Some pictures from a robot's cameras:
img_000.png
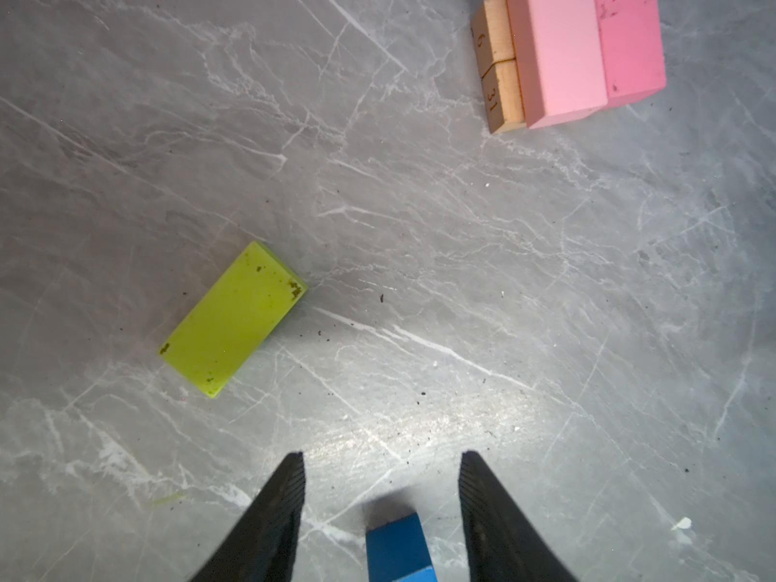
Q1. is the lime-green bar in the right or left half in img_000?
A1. left

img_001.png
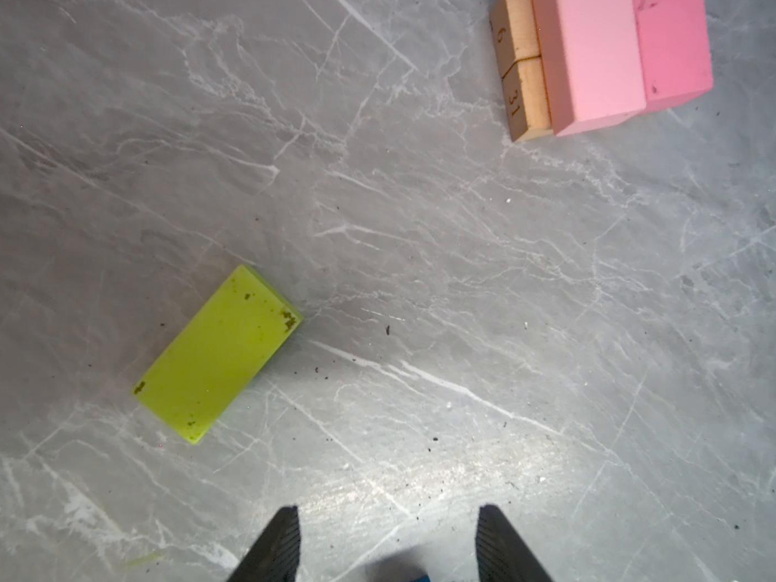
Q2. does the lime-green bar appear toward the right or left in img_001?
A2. left

